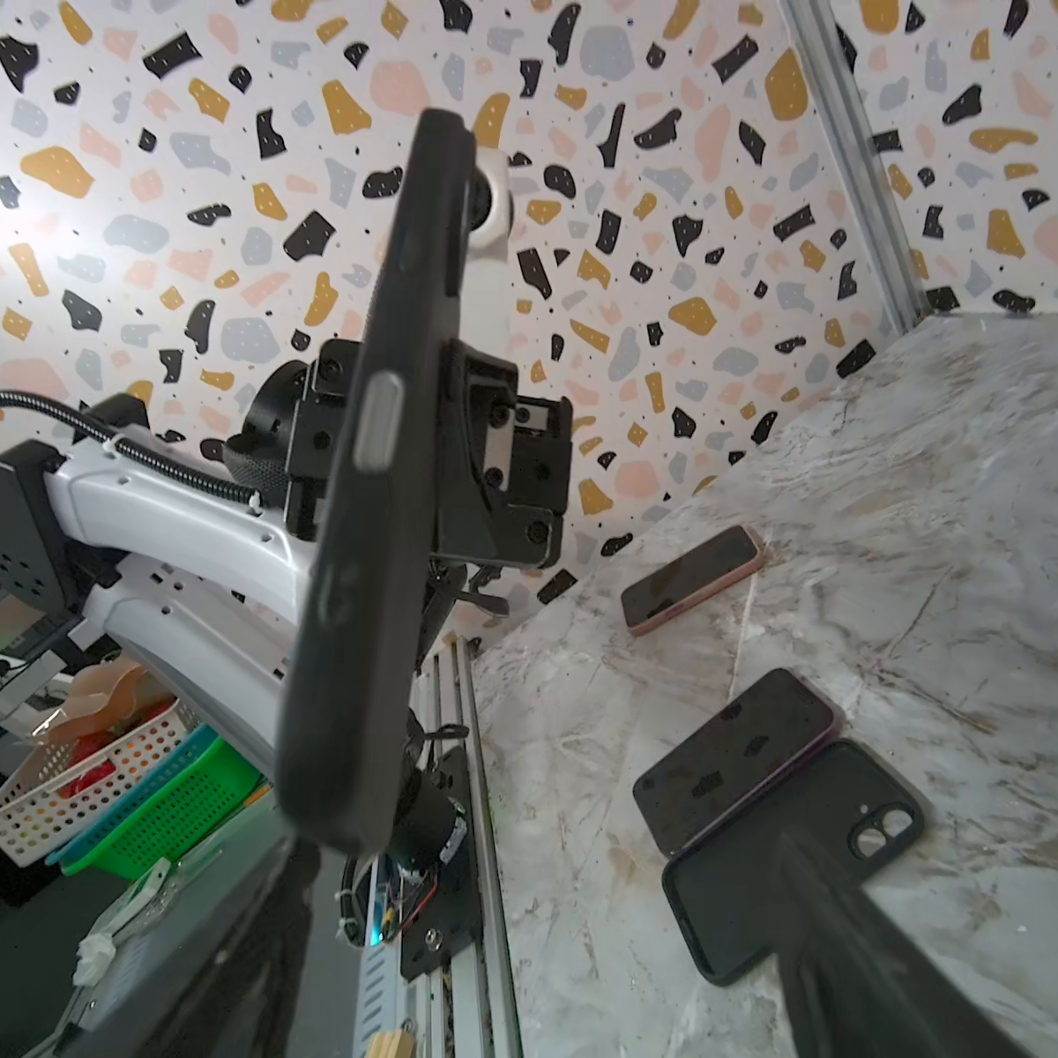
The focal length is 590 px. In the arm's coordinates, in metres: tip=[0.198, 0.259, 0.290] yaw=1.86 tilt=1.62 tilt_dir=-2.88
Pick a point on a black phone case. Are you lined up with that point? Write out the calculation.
Black phone case: pixel (350, 595)
Spot straight below the gripper: (536, 861)
Error right in the picture ≈ 0.002 m
Error up in the picture ≈ 0.001 m
Picture right, in the arm's axes = (cos(yaw), sin(yaw)) = (cos(1.86), sin(1.86)) = (-0.285, 0.958)
Picture up, in the arm's axes = (-sin(yaw), cos(yaw)) = (-0.958, -0.285)
Move = error right × picture right + error up × picture up = 0.002 × (-0.285, 0.958) + 0.001 × (-0.958, -0.285) = (-0.002, 0.002) m
Goal = tip + move = (0.198, 0.259) + (-0.002, 0.002) = (0.196, 0.261) m
Length of the move = √((-0.002)² + 0.002²) = 0.003 m
Lined up (within 0.02 m)? 0.003 < 0.02, so yes
